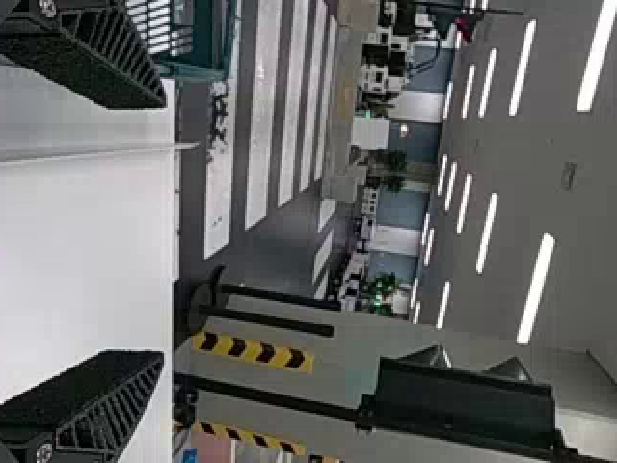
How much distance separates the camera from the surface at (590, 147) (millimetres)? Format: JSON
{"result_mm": 3395}

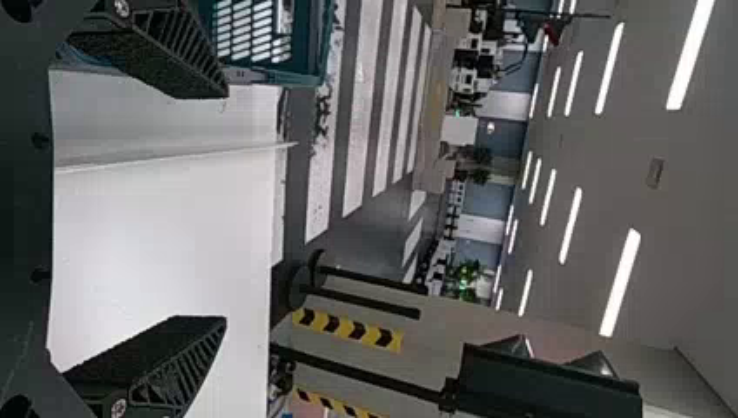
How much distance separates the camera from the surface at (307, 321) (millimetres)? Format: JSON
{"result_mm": 2680}

